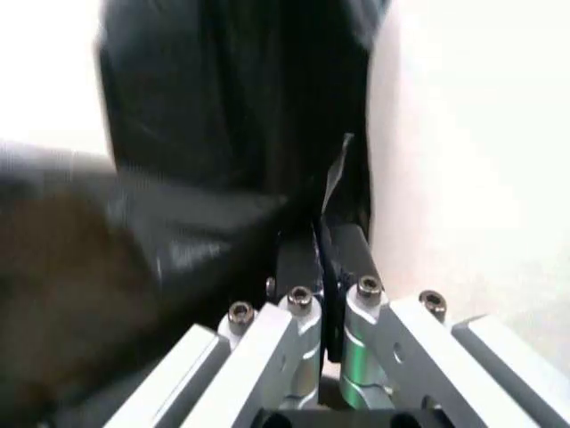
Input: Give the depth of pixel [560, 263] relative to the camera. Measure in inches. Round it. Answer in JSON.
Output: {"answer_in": 12}
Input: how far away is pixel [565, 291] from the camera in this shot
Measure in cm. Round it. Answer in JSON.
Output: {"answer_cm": 31}
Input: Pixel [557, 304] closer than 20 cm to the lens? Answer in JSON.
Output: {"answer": false}
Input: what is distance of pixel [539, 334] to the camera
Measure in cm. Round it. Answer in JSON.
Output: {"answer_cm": 33}
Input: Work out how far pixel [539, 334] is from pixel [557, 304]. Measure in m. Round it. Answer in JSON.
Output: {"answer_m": 0.03}
